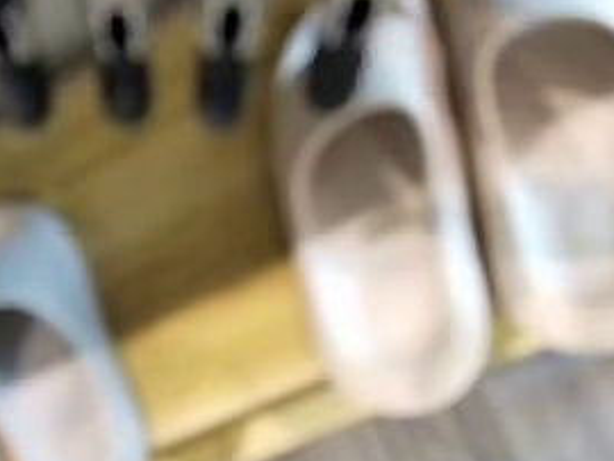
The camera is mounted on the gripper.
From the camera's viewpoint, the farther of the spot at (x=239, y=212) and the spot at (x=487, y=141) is the spot at (x=239, y=212).
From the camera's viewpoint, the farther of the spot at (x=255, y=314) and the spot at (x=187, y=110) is the spot at (x=187, y=110).
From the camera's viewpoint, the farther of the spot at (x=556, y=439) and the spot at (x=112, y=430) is the spot at (x=556, y=439).
